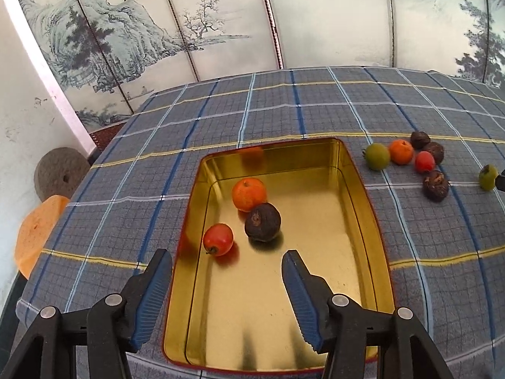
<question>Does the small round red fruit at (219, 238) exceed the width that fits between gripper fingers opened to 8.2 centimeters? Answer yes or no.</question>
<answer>No</answer>
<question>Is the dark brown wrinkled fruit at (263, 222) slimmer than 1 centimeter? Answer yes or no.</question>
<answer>No</answer>
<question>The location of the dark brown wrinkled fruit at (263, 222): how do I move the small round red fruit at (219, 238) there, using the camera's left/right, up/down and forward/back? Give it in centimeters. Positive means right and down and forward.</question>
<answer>[4.3, -1.6, -0.1]</answer>
